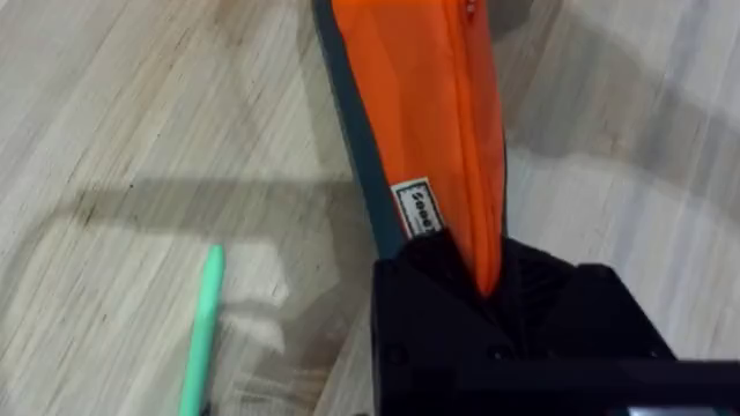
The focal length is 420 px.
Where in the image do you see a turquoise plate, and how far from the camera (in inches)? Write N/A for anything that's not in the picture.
N/A
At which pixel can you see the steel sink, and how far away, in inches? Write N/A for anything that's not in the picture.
N/A
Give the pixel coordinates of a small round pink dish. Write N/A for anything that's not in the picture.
N/A
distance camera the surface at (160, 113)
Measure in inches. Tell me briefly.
About 8.7 inches.
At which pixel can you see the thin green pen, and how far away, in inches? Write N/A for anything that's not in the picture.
(199, 335), 8.4 inches
